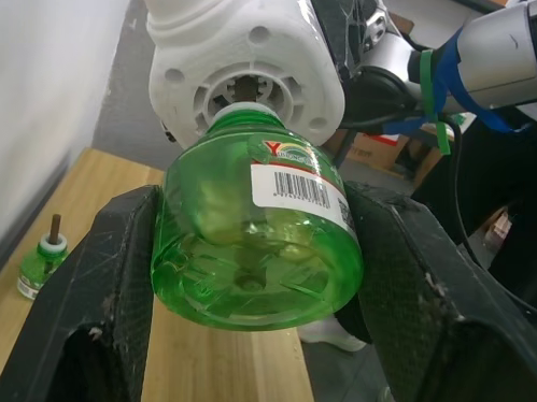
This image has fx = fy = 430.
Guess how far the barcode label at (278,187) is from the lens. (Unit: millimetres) 77
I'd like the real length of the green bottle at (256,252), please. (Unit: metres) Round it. 0.05
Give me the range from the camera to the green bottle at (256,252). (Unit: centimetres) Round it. 7
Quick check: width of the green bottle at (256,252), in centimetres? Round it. 4
